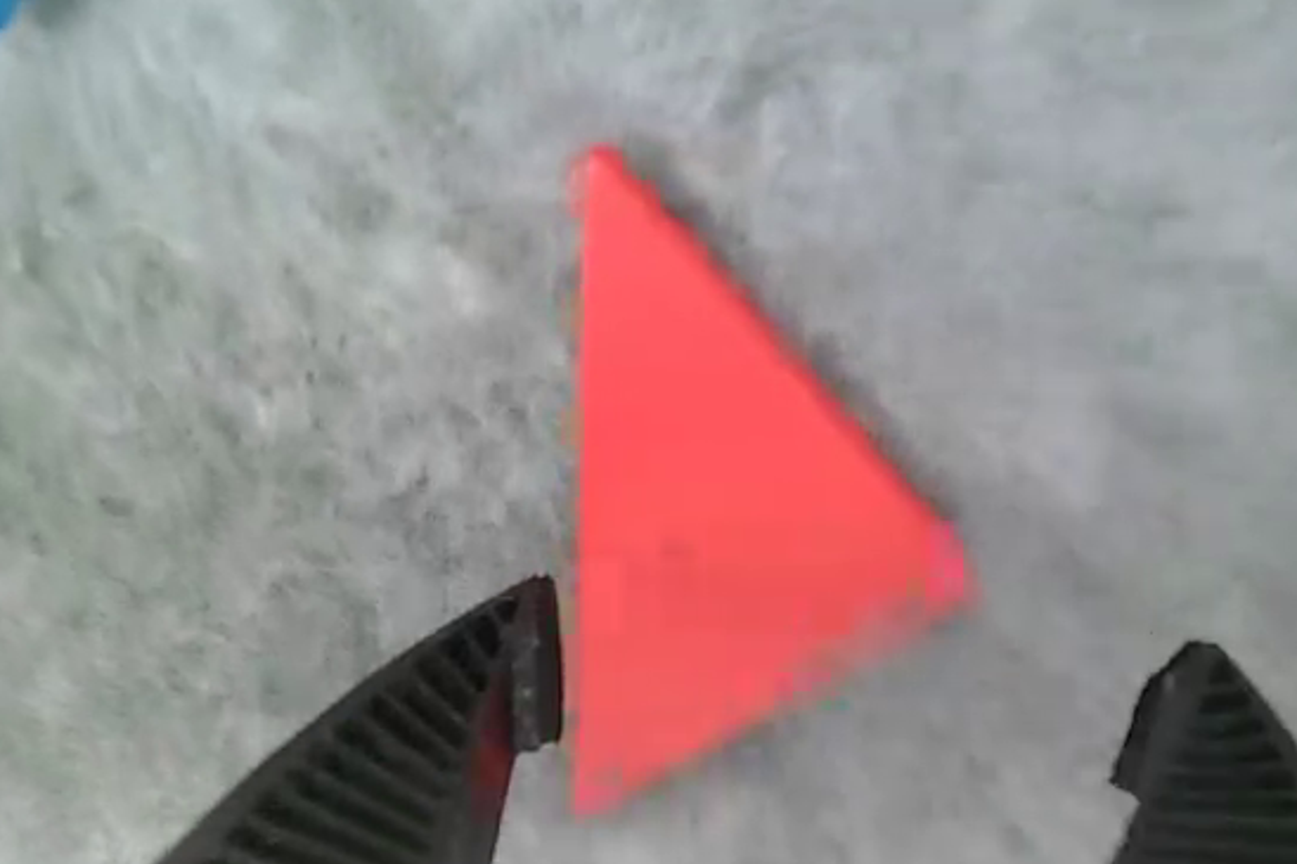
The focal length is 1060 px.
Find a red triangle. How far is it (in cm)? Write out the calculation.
Location: (756, 557)
Opposite edges: (580, 480), (909, 488)
Apparent size = √((909 − 580)² + (488 − 480)²) = 329 px
Physical size ≈ 4.2 cm
Depth = focal length × physical size / apparent size = 1060 × 4.2 / 329 = 13.5 cm
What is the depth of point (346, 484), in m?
0.147
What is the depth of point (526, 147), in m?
0.125
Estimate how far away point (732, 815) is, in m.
0.165
